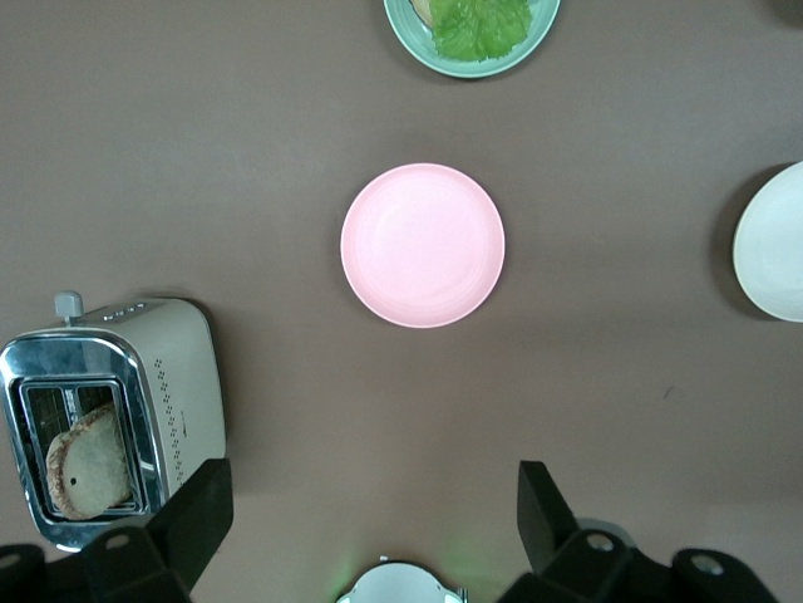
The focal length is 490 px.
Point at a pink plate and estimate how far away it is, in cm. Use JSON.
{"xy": [422, 241], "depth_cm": 60.9}
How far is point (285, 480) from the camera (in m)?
0.69
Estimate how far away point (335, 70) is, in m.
0.57
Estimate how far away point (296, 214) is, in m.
0.61
